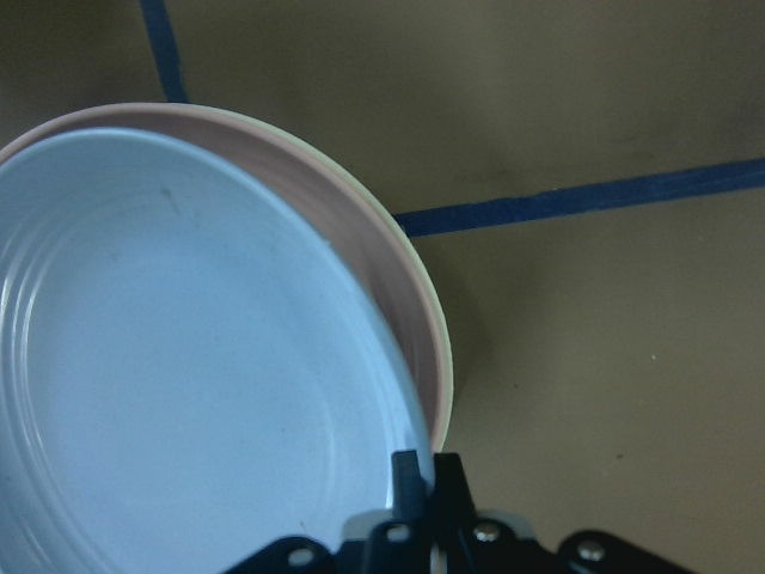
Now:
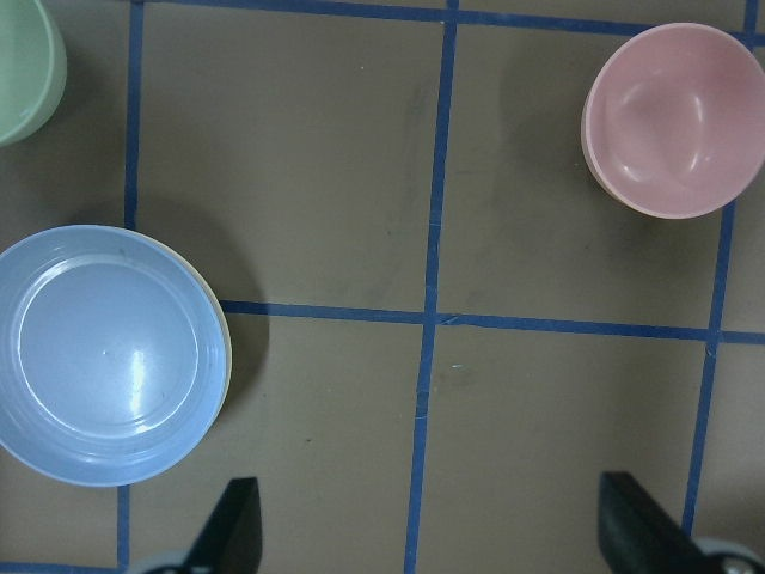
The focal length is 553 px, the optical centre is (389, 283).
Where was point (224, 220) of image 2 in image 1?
[358, 34]
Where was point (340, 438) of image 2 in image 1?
[691, 447]
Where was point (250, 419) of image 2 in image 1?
[496, 433]
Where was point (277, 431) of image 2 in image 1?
[555, 448]
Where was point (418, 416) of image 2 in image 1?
out of view
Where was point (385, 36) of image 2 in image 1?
out of view
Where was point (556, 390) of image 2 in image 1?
out of view
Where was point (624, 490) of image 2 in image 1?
on the gripper
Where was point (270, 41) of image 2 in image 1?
out of view
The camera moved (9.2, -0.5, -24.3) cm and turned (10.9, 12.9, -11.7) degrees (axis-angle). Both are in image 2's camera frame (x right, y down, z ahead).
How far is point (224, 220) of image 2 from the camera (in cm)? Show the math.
Same point in image 1: (358, 34)
Lens distortion: small
With the camera's turn undone = (358, 34) rotated by (-10.9, -12.9, 11.7) degrees = (276, 133)
Parallax in y = 133 − 220 = -87 px
Pixels from centre = 133 − 283 = -150 px
Depth = (focal length × move down − pixels from centre × move ahead) / parallax = (553 × (-0.5) − (-150) × (-24.3)) / (-87) = (-276.5 − 3645) / (-87) = -3921.5 / (-87) = 45.1 cm
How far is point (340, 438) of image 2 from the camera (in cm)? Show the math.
Same point in image 1: (691, 447)
Lens distortion: small
With the camera's turn undone = (691, 447) rotated by (-10.9, -12.9, 11.7) degrees = (515, 596)
Parallax in x = 515 − 340 = 175 px
Pixels from centre = 515 − 389 = 126 px
Depth = (focal length × move right − pixels from centre × move ahead) / parallax = (553 × 9.2 − 126 × (-24.3)) / 175 = (5087.6 − (-3061.8)) / 175 = 8149.4 / 175 = 46.6 cm
